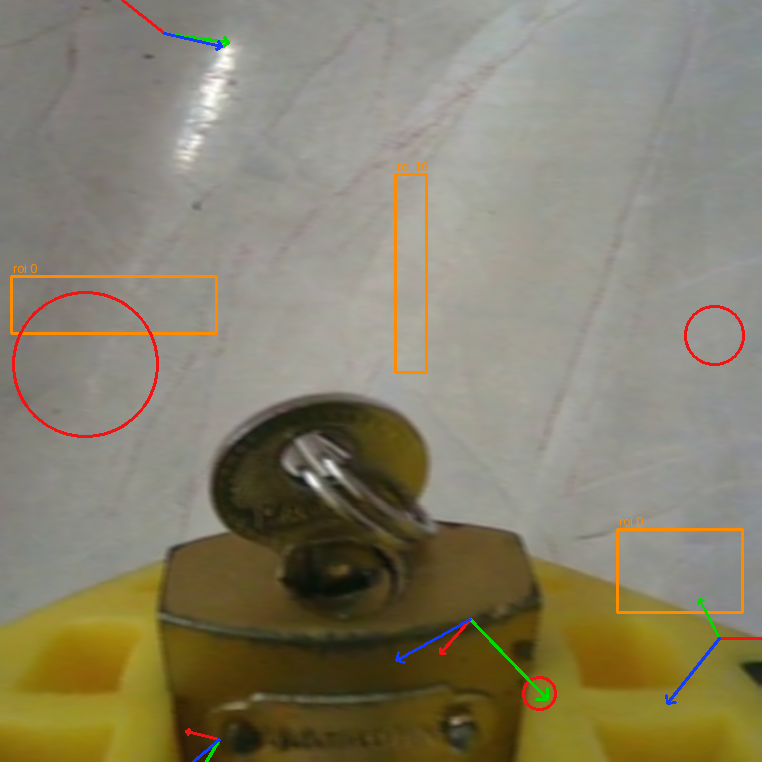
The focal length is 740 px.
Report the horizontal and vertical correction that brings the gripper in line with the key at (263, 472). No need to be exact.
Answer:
left 8 mm / up 33 mm
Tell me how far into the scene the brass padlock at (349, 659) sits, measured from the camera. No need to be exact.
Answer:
about 56 mm
